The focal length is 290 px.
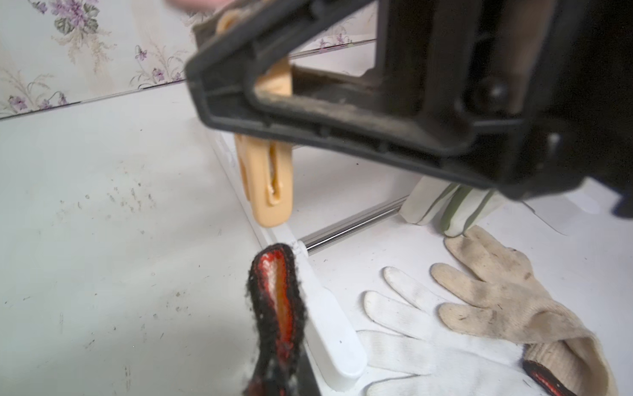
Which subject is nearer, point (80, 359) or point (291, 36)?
point (291, 36)

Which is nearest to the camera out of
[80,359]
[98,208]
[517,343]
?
[80,359]

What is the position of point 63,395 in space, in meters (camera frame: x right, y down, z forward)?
(-0.213, 0.156, 0.220)

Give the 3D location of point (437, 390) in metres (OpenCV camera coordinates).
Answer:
(0.105, 0.160, 0.272)

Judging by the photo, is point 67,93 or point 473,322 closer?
point 473,322

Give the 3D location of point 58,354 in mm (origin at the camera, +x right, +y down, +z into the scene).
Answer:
(-234, 133, 236)

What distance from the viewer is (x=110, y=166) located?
0.380 metres

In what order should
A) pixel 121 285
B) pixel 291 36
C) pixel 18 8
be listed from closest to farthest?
pixel 291 36, pixel 121 285, pixel 18 8

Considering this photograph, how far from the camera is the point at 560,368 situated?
0.289 metres

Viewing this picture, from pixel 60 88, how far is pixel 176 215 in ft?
1.183

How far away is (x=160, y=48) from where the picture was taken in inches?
20.56

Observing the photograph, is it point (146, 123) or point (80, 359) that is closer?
point (80, 359)

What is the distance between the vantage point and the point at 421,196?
345 mm

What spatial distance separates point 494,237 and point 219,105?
42.6 cm

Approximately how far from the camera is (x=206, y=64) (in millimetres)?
59

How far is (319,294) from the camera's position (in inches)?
10.69

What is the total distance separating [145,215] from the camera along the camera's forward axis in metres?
0.340

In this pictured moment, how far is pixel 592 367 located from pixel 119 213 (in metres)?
0.504

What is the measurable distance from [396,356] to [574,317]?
17.7 cm

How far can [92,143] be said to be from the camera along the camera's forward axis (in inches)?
15.88

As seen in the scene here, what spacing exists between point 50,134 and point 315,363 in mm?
494

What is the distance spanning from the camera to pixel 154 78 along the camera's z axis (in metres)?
0.545

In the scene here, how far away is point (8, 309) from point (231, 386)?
0.233m
